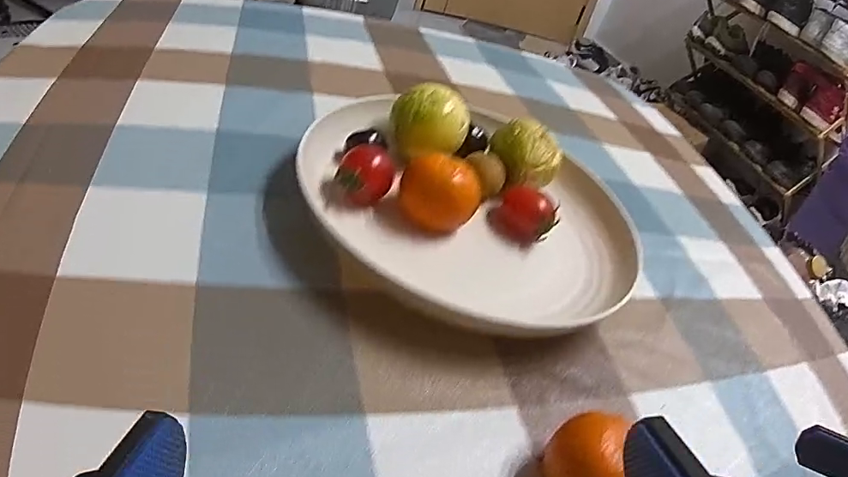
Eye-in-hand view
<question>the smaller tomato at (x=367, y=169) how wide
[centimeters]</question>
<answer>Around 3.0 cm across.</answer>
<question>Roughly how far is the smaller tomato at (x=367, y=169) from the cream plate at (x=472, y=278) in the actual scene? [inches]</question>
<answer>I'd say 2.9 in.</answer>
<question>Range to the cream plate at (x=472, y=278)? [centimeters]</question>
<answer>25.7 cm from the camera.</answer>
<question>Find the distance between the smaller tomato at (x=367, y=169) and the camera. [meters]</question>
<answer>Looks like 0.258 m.</answer>
